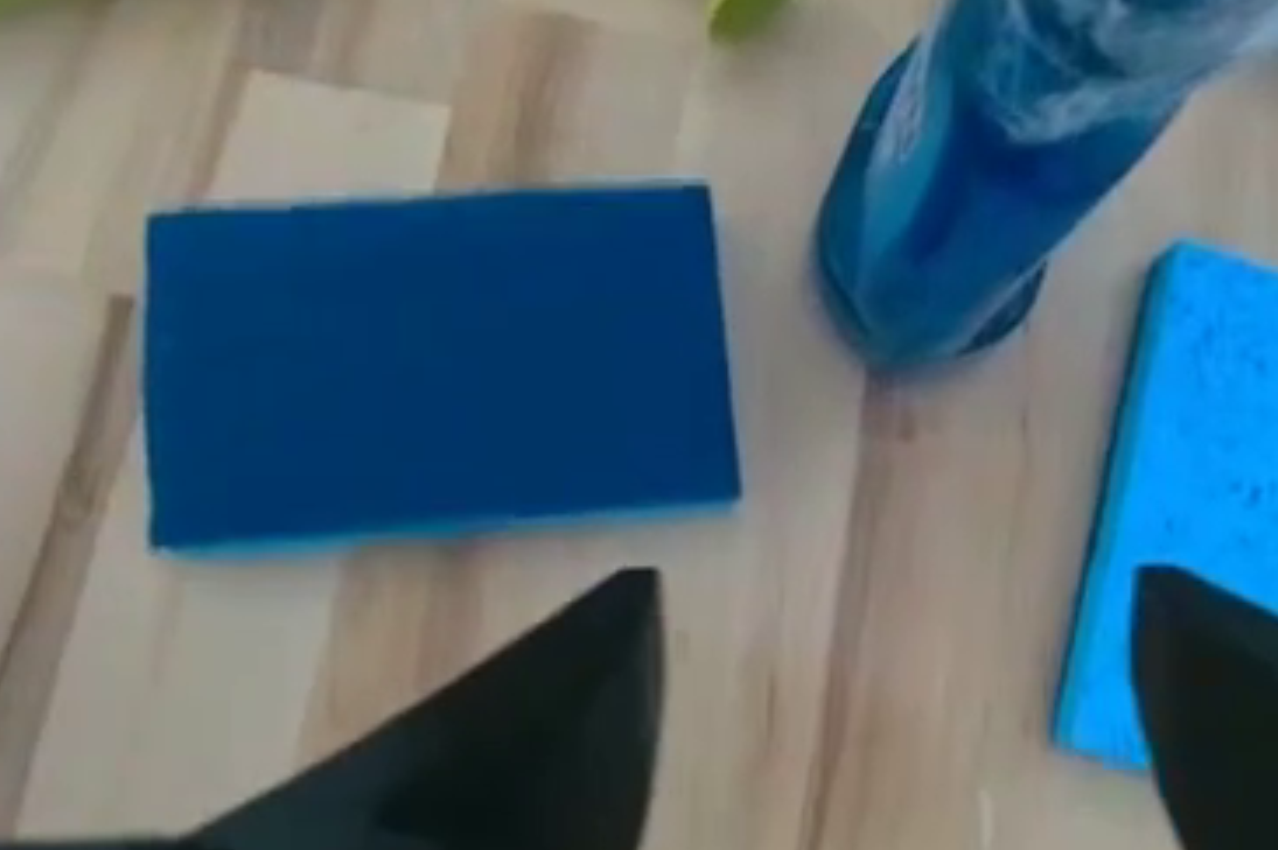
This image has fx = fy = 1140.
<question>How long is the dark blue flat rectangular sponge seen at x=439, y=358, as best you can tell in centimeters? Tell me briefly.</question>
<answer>10.4 centimeters.</answer>
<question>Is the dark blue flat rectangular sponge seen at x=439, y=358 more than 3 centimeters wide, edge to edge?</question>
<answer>Yes.</answer>
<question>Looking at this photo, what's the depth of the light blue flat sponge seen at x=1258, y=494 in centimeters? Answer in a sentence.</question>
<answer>The camera is 22.1 centimeters from the light blue flat sponge seen at x=1258, y=494.</answer>
